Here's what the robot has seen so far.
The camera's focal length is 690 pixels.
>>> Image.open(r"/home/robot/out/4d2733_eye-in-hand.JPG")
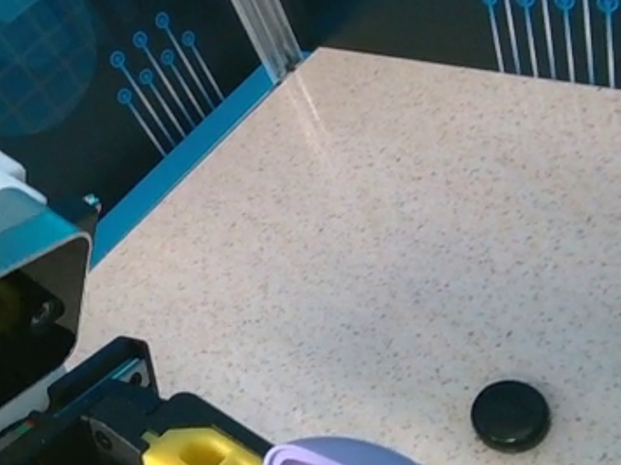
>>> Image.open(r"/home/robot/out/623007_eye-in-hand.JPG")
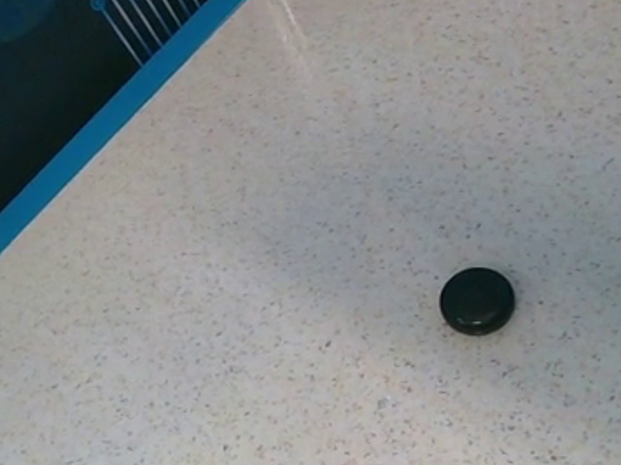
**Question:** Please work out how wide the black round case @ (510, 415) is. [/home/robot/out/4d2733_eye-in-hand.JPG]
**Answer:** 4.8 centimetres

